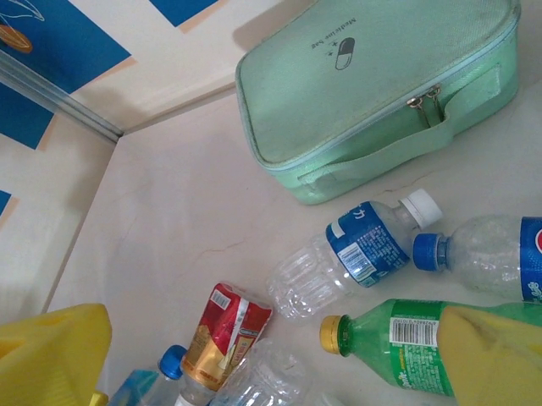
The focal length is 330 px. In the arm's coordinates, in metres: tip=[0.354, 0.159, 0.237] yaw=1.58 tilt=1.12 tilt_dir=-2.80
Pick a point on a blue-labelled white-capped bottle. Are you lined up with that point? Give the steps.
Blue-labelled white-capped bottle: pixel (360, 249)
Spot straight below the gripper: (416, 368)
Error right in the picture ≈ -0.024 m
Error up in the picture ≈ 0.086 m
Picture right, in the arm's axes = (cos(yaw), sin(yaw)) = (cos(1.58), sin(1.58)) = (-0.009, 1.000)
Picture up, in the arm's axes = (-sin(yaw), cos(yaw)) = (-1.000, -0.009)
Move = error right · picture right + error up · picture up = -0.024 · (-0.009, 1.000) + 0.086 · (-1.000, -0.009) = (-0.086, -0.025) m
Target = tip + move = (0.354, 0.159) + (-0.086, -0.025) = (0.268, 0.134) m
Length of the move = √((-0.086)² + (-0.025)²) = 0.090 m
Lined up (within 0.02 m)? 0.090 ≥ 0.02, so no
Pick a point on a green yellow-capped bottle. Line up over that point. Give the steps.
Green yellow-capped bottle: pixel (389, 347)
Spot straight below the gripper: (416, 368)
Error right in the picture ≈ -0.014 m
Error up in the picture ≈ 0.013 m
Picture right, in the arm's axes = (cos(yaw), sin(yaw)) = (cos(1.58), sin(1.58)) = (-0.009, 1.000)
Picture up, in the arm's axes = (-sin(yaw), cos(yaw)) = (-1.000, -0.009)
Move = error right · picture right + error up · picture up = -0.014 · (-0.009, 1.000) + 0.013 · (-1.000, -0.009) = (-0.013, -0.014) m
Target = tip + move = (0.354, 0.159) + (-0.013, -0.014) = (0.341, 0.145) m
Length of the move = √((-0.013)² + (-0.014)²) = 0.019 m
Lined up already (within 0.02 m)? 0.019 < 0.02, so yes
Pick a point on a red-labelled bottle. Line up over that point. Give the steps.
Red-labelled bottle: pixel (224, 334)
Spot straight below the gripper: (416, 368)
Error right in the picture ≈ -0.167 m
Error up in the picture ≈ 0.037 m
Picture right, in the arm's axes = (cos(yaw), sin(yaw)) = (cos(1.58), sin(1.58)) = (-0.009, 1.000)
Picture up, in the arm's axes = (-sin(yaw), cos(yaw)) = (-1.000, -0.009)
Move = error right · picture right + error up · picture up = -0.167 · (-0.009, 1.000) + 0.037 · (-1.000, -0.009) = (-0.035, -0.167) m
Target = tip + move = (0.354, 0.159) + (-0.035, -0.167) = (0.319, -0.008) m
Length of the move = √((-0.035)² + (-0.167)²) = 0.171 m
Lined up already (within 0.02 m)? 0.171 ≥ 0.02, so no
